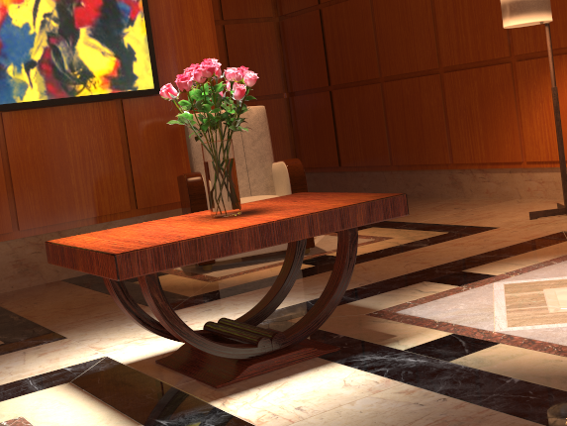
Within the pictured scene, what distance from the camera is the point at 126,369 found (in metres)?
3.42

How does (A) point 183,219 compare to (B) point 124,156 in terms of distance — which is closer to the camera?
(A) point 183,219

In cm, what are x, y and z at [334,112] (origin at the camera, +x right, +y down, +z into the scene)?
(51, -99, 856)

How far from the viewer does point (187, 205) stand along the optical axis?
542cm

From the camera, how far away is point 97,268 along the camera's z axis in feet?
9.37

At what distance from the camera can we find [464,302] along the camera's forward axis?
3723 mm

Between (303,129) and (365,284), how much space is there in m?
4.85

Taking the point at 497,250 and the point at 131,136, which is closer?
the point at 497,250

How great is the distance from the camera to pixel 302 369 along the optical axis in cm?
310

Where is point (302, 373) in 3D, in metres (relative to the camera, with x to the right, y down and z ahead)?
(0.07, 0.55, 3.05)

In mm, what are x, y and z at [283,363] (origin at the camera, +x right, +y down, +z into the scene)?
(1, 530, 3145)

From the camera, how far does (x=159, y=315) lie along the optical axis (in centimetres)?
296

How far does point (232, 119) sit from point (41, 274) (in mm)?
2898

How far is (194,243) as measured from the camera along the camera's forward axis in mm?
2841

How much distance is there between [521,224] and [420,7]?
2.49 meters

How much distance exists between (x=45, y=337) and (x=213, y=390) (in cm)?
147

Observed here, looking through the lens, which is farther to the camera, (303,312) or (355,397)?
(303,312)

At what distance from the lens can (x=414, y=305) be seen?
3.79m

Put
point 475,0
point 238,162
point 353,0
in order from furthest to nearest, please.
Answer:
point 353,0
point 475,0
point 238,162

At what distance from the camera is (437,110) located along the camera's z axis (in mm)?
7267

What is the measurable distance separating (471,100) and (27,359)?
4.32 m

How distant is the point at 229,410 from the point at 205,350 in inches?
12.4

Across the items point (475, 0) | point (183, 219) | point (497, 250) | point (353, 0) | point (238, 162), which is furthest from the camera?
point (353, 0)
